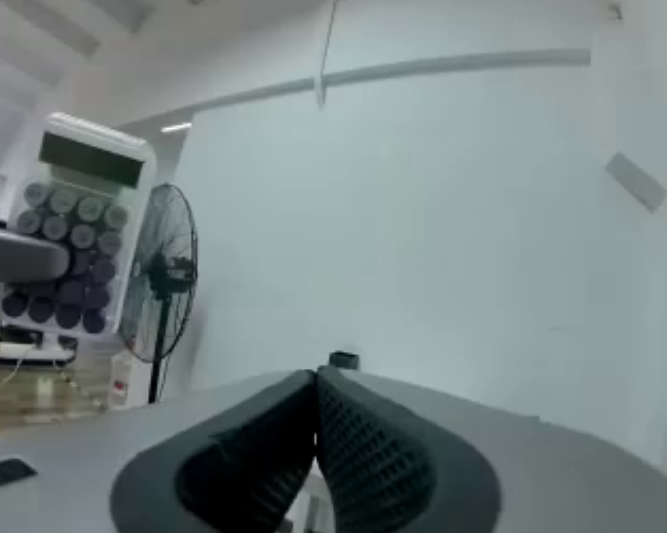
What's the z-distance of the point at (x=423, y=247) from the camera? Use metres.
About 1.24 m.
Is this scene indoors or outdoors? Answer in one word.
Indoors
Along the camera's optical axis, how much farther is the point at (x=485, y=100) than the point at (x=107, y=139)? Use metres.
About 1.01 m.
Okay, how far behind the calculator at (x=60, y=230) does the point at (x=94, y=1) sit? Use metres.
About 2.03 m.
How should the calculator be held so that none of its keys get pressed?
Grip it gently by its side edges, keeping clear of the round keys on its face.
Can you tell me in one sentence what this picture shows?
A dark two-fingered gripper points over a pale table toward a large white wall, with a white calculator held up at the left and a black fan standing behind it.
